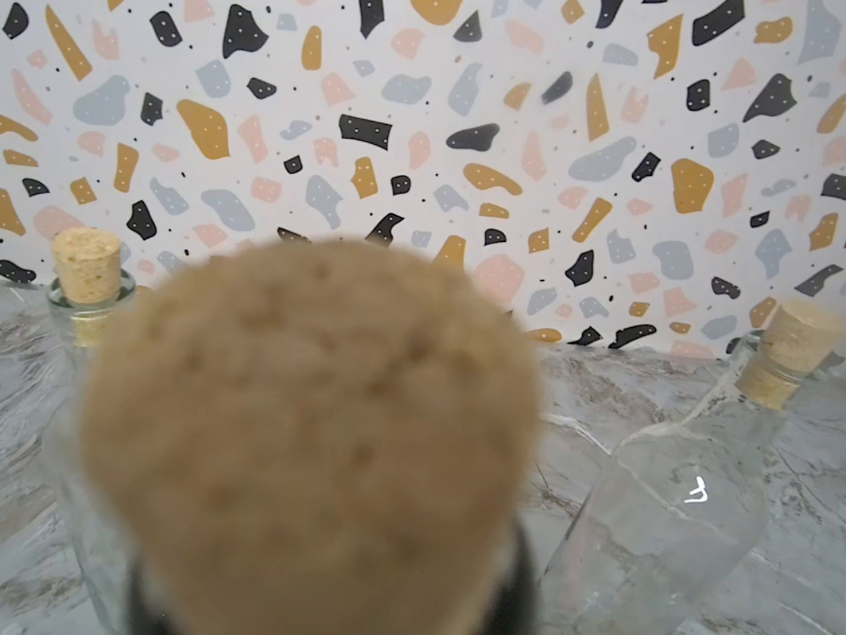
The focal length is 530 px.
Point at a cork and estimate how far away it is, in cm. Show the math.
Location: (88, 251)
Opposite edges: (85, 227), (85, 304)
Size in pixels = 304 - 227 = 77 px
Real size ≈ 2.4 cm
Depth = focal length · real size / size in pixels = 530 · 2.4 / 77 = 16.5 cm
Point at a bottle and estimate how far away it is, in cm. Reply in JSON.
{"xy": [671, 519], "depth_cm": 24.0}
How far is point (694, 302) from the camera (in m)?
0.628
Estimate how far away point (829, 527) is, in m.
0.474
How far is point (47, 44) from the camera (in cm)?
48.5
